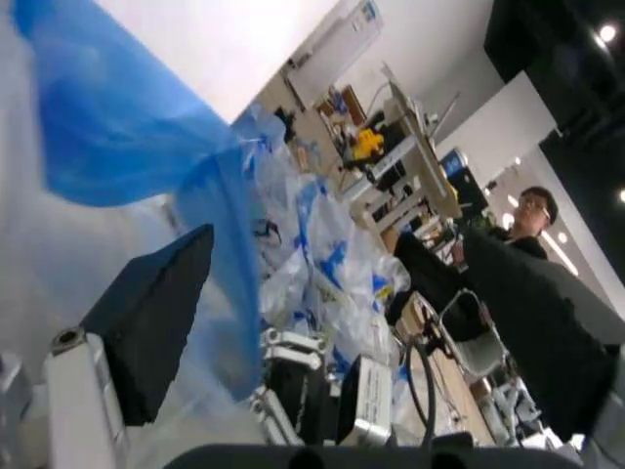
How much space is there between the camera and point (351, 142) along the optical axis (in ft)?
14.393

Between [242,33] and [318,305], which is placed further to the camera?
[318,305]

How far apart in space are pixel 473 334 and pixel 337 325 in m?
1.248

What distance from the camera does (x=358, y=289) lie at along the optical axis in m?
0.991

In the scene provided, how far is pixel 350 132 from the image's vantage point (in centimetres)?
464.3

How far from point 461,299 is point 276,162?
1266mm

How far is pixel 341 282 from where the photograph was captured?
96.4 centimetres

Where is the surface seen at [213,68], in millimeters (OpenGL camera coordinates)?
(-158, 200, -505)

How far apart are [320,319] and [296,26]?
1.986 ft

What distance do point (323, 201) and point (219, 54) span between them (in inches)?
21.54

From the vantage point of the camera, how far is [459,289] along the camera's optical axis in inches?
70.35

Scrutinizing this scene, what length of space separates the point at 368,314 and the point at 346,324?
0.113 m

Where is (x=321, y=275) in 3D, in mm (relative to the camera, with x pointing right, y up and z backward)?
(29, -88, -949)

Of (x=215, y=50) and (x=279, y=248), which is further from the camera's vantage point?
(x=279, y=248)

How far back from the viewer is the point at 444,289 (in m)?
1.816

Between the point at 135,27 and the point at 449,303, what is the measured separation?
5.816ft

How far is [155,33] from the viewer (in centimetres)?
40.5

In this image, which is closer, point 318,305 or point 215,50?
point 215,50

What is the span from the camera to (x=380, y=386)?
21.6 cm

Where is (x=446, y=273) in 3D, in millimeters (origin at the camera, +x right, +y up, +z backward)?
(786, -164, -1854)

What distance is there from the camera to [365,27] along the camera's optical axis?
3.126 m
